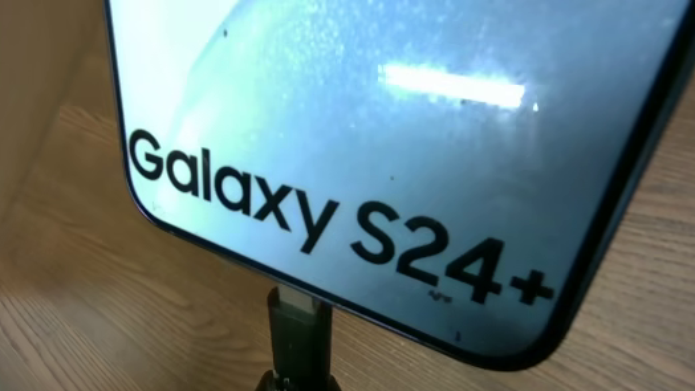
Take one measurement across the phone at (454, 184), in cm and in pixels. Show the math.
Real span ≈ 7.5 cm
Opposite edges: (129, 184), (635, 184)
Span in pixels = 635 − 129 = 506 px
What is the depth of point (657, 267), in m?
0.318
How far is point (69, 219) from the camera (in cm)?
66.2
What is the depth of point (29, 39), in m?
0.693
